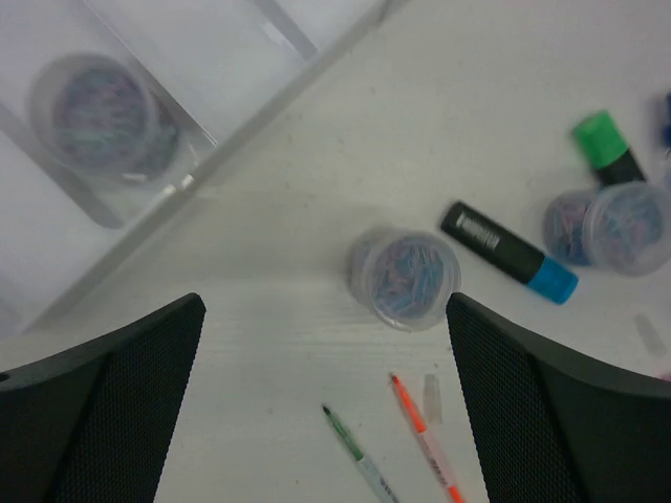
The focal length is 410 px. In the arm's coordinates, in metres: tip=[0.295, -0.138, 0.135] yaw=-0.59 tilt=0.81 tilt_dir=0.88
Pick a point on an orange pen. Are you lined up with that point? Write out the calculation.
Orange pen: at (432, 450)
Spot straight below the gripper: (306, 283)
Offset right in the picture ~ 0.092 m
Offset up in the picture ~ -0.125 m
Picture right, in the arm's axes = (cos(yaw), sin(yaw)) = (cos(-0.59), sin(-0.59)) = (0.831, -0.556)
Picture up, in the arm's axes = (-sin(yaw), cos(yaw)) = (0.556, 0.831)
Move = offset right * picture right + offset up * picture up = 0.092 * (0.831, -0.556) + (-0.125) * (0.556, 0.831) = (0.007, -0.155) m
New position = tip + move = (0.295, -0.138) + (0.007, -0.155) = (0.302, -0.293) m
Distance to move = sqrt(0.007**2 + (-0.155)**2) = 0.155 m
Lined up (within 0.02 m)? 0.155 >= 0.02, so no
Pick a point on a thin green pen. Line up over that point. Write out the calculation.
Thin green pen: at (367, 466)
Spot straight below the gripper: (306, 283)
Offset right in the picture ~ 0.043 m
Offset up in the picture ~ -0.135 m
Picture right, in the arm's axes = (cos(yaw), sin(yaw)) = (cos(-0.59), sin(-0.59)) = (0.831, -0.556)
Picture up, in the arm's axes = (-sin(yaw), cos(yaw)) = (0.556, 0.831)
Move = offset right * picture right + offset up * picture up = 0.043 * (0.831, -0.556) + (-0.135) * (0.556, 0.831) = (-0.039, -0.136) m
New position = tip + move = (0.295, -0.138) + (-0.039, -0.136) = (0.256, -0.274) m
Distance to move = sqrt((-0.039)**2 + (-0.136)**2) = 0.141 m
Lined up already (within 0.02 m)? 0.141 >= 0.02, so no
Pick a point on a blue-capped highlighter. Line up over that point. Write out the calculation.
Blue-capped highlighter: at (480, 235)
Spot straight below the gripper: (306, 283)
Offset right in the picture ~ 0.118 m
Offset up in the picture ~ 0.033 m
Picture right, in the arm's axes = (cos(yaw), sin(yaw)) = (cos(-0.59), sin(-0.59)) = (0.831, -0.556)
Picture up, in the arm's axes = (-sin(yaw), cos(yaw)) = (0.556, 0.831)
Move = offset right * picture right + offset up * picture up = 0.118 * (0.831, -0.556) + 0.033 * (0.556, 0.831) = (0.116, -0.038) m
New position = tip + move = (0.295, -0.138) + (0.116, -0.038) = (0.411, -0.176) m
Distance to move = sqrt(0.116**2 + (-0.038)**2) = 0.122 m
Lined up already (within 0.02 m)? 0.122 >= 0.02, so no
